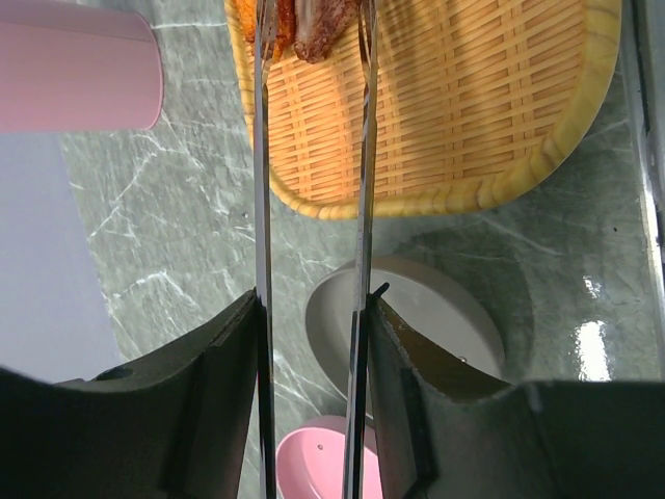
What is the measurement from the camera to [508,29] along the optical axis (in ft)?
0.515

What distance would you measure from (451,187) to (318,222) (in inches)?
4.40

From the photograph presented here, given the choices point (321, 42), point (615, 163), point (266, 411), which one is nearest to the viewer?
point (266, 411)

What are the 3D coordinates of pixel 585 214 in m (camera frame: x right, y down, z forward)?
(0.105, -0.015, 0.166)

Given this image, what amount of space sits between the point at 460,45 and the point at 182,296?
0.376m

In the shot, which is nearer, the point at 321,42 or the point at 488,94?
the point at 488,94

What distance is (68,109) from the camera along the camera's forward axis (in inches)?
12.98

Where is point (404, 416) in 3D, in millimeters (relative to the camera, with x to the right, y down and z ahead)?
(13, 28, 70)

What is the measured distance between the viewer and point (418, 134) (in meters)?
0.195

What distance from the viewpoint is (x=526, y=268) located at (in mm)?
188

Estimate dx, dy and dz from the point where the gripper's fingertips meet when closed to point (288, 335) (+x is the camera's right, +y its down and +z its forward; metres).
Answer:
(-0.029, 0.049, 0.178)

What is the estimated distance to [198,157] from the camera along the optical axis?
356 millimetres

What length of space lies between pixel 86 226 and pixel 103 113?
1.096ft

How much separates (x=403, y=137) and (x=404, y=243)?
0.198 ft

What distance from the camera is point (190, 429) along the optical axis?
0.239 feet

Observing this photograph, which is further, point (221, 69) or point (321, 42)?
point (221, 69)

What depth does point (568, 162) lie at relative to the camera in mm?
166

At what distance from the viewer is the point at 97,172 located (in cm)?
53.6

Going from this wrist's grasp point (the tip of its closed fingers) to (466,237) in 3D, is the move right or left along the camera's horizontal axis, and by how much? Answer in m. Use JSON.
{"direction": "right", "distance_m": 0.074}

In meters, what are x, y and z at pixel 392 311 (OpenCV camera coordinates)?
(0.018, 0.018, 0.123)

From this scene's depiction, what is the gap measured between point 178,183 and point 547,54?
0.335 m

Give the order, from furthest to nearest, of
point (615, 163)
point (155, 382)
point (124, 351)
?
point (124, 351) → point (615, 163) → point (155, 382)

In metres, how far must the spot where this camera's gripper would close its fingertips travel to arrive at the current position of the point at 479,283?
0.098

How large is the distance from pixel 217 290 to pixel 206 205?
0.082 metres

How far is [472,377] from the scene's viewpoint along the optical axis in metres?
0.075

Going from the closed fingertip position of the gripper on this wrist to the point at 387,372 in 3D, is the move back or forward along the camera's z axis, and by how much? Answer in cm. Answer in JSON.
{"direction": "back", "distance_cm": 5.4}

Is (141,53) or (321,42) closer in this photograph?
(321,42)
